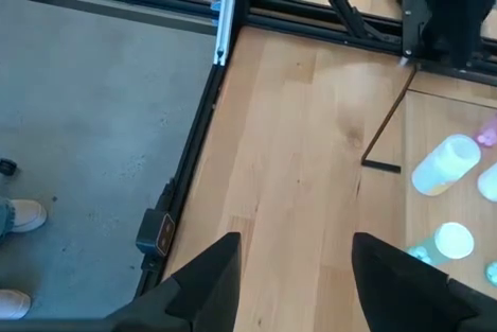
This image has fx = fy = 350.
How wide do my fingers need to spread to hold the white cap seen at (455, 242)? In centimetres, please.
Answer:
2.9 cm.
